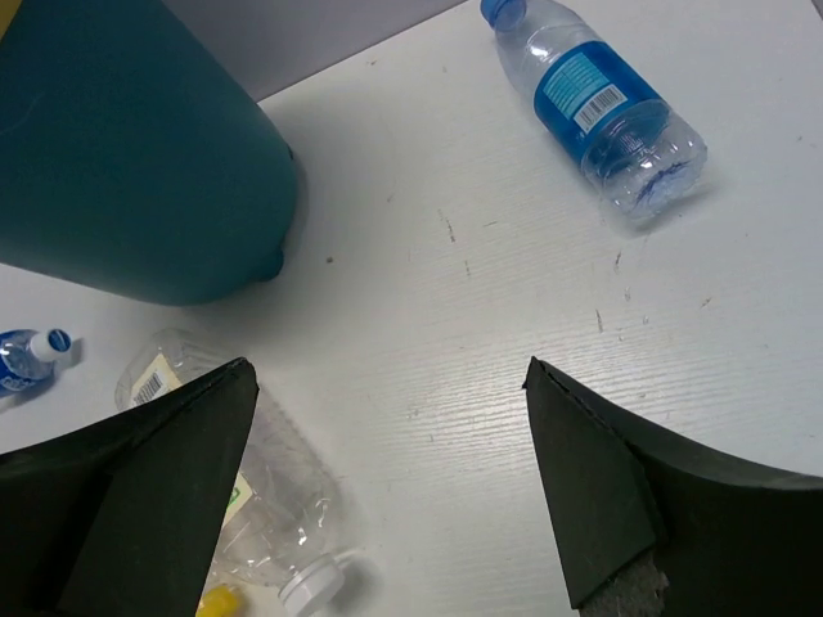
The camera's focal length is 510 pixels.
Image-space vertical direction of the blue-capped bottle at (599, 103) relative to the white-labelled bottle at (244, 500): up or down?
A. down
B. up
B.
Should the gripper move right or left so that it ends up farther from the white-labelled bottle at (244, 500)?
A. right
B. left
A.
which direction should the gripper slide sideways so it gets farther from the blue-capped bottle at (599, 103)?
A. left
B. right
A.
